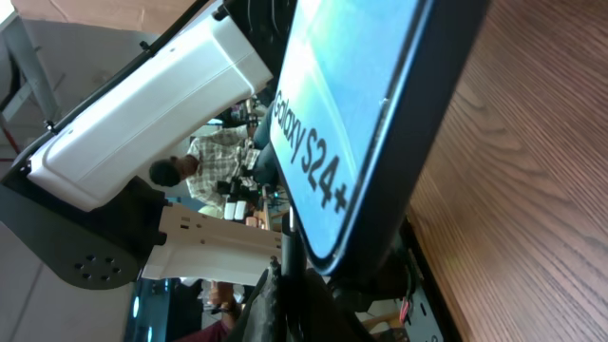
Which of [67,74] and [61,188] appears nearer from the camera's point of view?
[61,188]

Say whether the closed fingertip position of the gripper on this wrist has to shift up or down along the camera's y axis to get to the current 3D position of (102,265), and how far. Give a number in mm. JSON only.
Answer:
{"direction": "down", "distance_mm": 42}

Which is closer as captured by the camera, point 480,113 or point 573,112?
point 573,112

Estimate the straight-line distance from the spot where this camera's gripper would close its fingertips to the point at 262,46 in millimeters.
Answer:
149

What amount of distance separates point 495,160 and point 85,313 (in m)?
4.338

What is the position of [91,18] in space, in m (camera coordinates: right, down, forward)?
(-0.433, -0.312, 0.630)

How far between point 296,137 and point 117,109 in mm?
175

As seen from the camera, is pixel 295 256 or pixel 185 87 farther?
pixel 185 87

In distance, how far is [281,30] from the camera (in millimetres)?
191

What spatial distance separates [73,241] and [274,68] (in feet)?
0.644

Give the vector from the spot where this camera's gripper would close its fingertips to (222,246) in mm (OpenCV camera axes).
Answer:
(-75, 39, 202)

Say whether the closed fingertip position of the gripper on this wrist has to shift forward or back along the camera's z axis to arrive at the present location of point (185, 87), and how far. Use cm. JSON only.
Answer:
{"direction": "forward", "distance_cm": 10.3}

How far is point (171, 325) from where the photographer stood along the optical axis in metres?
3.418

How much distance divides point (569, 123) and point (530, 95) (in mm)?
47

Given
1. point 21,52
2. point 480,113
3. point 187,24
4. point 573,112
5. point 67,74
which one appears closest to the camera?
point 187,24

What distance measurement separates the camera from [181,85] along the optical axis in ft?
0.647

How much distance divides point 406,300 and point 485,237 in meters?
0.141

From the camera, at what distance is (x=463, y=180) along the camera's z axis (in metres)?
0.376

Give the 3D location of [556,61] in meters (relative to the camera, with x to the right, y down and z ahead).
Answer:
(0.231, -0.098, 0.277)

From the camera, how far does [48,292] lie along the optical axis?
3337 mm

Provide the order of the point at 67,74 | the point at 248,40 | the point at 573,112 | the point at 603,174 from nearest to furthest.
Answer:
the point at 248,40 → the point at 603,174 → the point at 573,112 → the point at 67,74

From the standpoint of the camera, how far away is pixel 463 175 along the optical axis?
1.234ft

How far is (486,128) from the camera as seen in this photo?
1.133 feet

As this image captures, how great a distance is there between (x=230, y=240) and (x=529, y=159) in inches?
11.94

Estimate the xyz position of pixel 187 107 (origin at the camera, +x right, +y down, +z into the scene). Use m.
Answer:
(-0.076, -0.041, 0.205)

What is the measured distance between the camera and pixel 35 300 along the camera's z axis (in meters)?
3.238

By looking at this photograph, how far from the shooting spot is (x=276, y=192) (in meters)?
1.892
